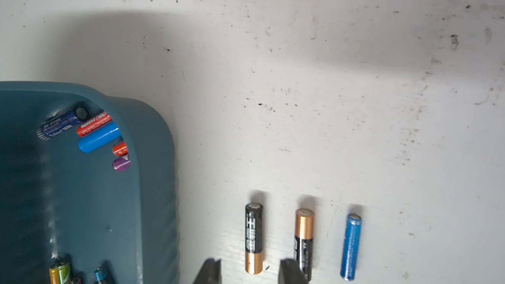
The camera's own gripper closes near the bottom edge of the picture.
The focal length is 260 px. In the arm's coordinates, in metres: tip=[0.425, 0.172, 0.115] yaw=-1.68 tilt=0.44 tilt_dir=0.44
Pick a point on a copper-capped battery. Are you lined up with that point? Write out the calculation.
Copper-capped battery: at (305, 214)
Spot straight below the gripper: (277, 184)
Error right in the picture ~ 0.022 m
Error up in the picture ~ -0.016 m
Picture right, in the arm's axes = (cos(yaw), sin(yaw)) = (cos(-1.68), sin(-1.68)) = (-0.109, -0.994)
Picture up, in the arm's axes = (-sin(yaw), cos(yaw)) = (0.994, -0.109)
Move = error right * picture right + error up * picture up = 0.022 * (-0.109, -0.994) + (-0.016) * (0.994, -0.109) = (-0.018, -0.020) m
Target = tip + move = (0.425, 0.172) + (-0.018, -0.020) = (0.407, 0.152) m
Distance to move = sqrt((-0.018)**2 + (-0.020)**2) = 0.027 m
Lined up (within 0.02 m)? 0.027 >= 0.02, so no
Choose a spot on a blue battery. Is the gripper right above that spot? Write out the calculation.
Blue battery: at (354, 221)
Spot straight below the gripper: (277, 184)
Error right in the picture ~ 0.054 m
Error up in the picture ~ -0.017 m
Picture right, in the arm's axes = (cos(yaw), sin(yaw)) = (cos(-1.68), sin(-1.68)) = (-0.109, -0.994)
Picture up, in the arm's axes = (-sin(yaw), cos(yaw)) = (0.994, -0.109)
Move = error right * picture right + error up * picture up = 0.054 * (-0.109, -0.994) + (-0.017) * (0.994, -0.109) = (-0.023, -0.052) m
Target = tip + move = (0.425, 0.172) + (-0.023, -0.052) = (0.402, 0.120) m
Distance to move = sqrt((-0.023)**2 + (-0.052)**2) = 0.057 m
Lined up (within 0.02 m)? 0.057 >= 0.02, so no
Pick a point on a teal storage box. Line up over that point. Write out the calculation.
Teal storage box: at (44, 201)
Spot straight below the gripper: (277, 184)
Error right in the picture ~ -0.222 m
Error up in the picture ~ -0.032 m
Picture right, in the arm's axes = (cos(yaw), sin(yaw)) = (cos(-1.68), sin(-1.68)) = (-0.109, -0.994)
Picture up, in the arm's axes = (-sin(yaw), cos(yaw)) = (0.994, -0.109)
Move = error right * picture right + error up * picture up = -0.222 * (-0.109, -0.994) + (-0.032) * (0.994, -0.109) = (-0.008, 0.224) m
Target = tip + move = (0.425, 0.172) + (-0.008, 0.224) = (0.417, 0.396) m
Distance to move = sqrt((-0.008)**2 + 0.224**2) = 0.224 m
Lined up before the move (within 0.02 m)? 0.224 >= 0.02, so no
